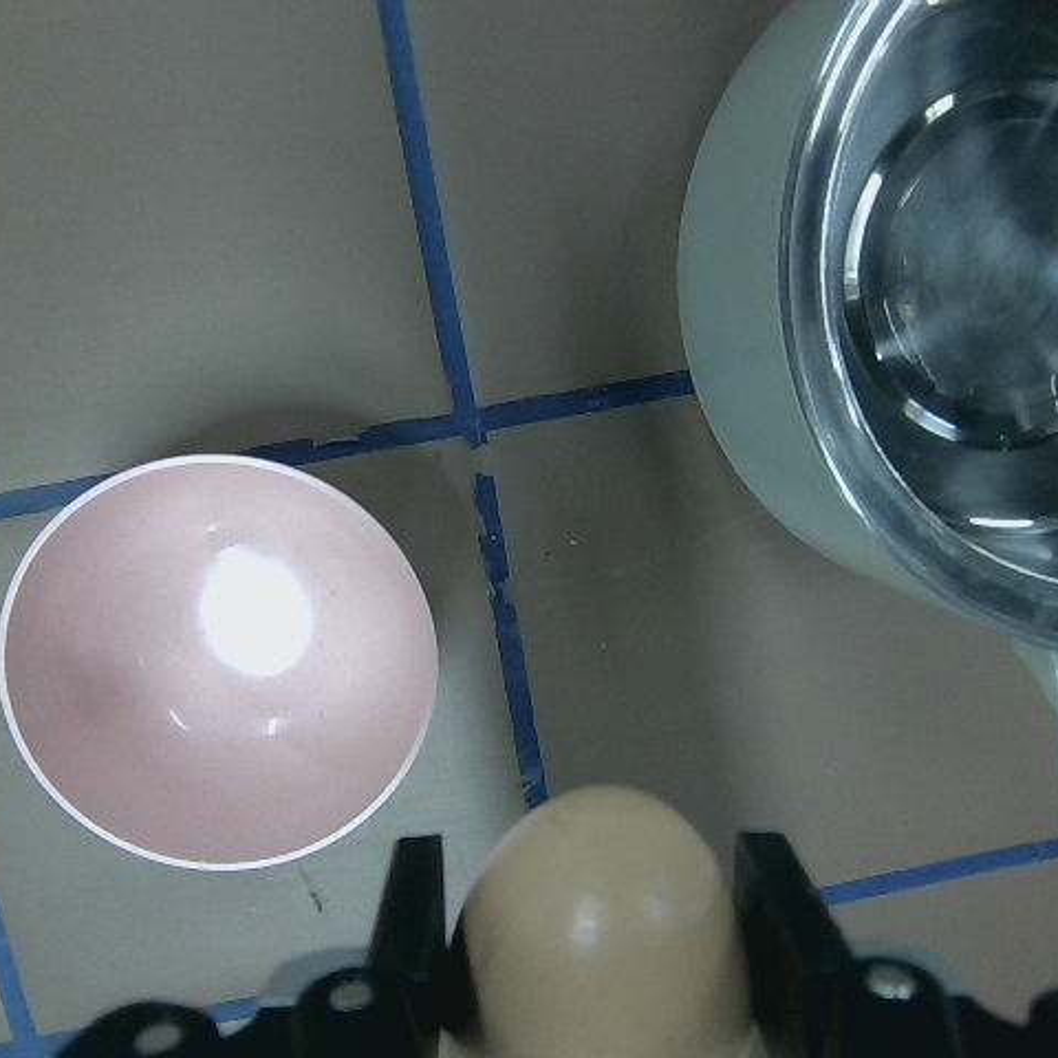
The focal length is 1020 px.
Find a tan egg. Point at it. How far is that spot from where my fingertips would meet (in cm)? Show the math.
Where the fingertips would meet: at (587, 898), depth: about 16.0 cm
Tan egg: at (598, 926), depth: about 13.5 cm
Ahead = object depth - fingertip depth = 13.5 - 16.0 = -2.5 cm
Right of the fingertips: about 0.0 cm
Down from the fingertips: about -0.6 cm
Straight-line distance = sqrt(ahead^2 + right^2 + down^2) = sqrt((-2.5)^2 + 0.0^2 + (-0.6)^2) = 2.6 cm
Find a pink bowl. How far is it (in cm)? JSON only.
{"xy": [221, 655], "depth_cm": 40.9}
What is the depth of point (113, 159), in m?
0.380
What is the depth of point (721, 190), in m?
0.320
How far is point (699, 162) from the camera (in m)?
0.347
